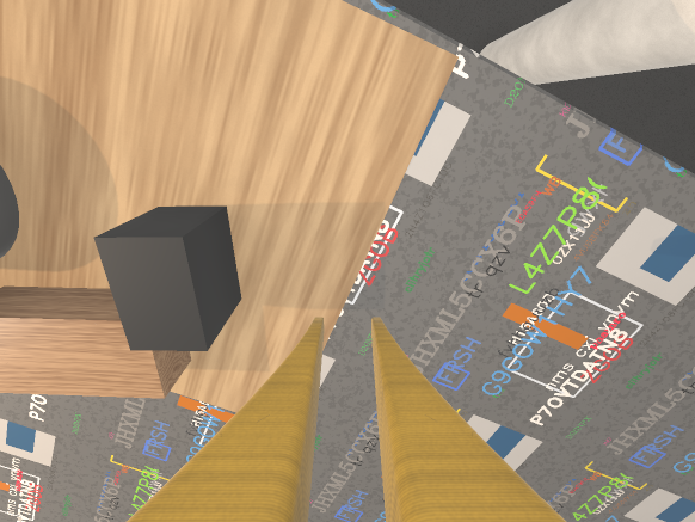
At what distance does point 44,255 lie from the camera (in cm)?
23.5

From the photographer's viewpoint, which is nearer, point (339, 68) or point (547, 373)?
point (339, 68)

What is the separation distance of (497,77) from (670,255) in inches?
5.97

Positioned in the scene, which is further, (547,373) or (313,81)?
(547,373)

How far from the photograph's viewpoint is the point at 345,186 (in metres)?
0.21

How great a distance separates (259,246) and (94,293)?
0.376 ft

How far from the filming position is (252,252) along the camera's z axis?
0.744ft

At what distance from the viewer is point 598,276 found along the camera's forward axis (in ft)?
0.73

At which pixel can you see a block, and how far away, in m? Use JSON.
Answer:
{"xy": [63, 345], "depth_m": 0.215}

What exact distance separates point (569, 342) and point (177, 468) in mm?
330

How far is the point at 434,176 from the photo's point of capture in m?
0.20

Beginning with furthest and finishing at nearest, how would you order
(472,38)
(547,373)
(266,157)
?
(472,38) > (547,373) > (266,157)

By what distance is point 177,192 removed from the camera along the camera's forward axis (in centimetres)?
21.4

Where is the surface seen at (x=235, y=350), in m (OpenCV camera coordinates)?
(-0.080, 0.064, 0.257)

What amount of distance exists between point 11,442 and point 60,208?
23.3 centimetres

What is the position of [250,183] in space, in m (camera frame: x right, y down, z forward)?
(-0.057, -0.045, 0.210)

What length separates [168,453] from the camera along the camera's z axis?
11.96 inches

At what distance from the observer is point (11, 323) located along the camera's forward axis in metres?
0.21
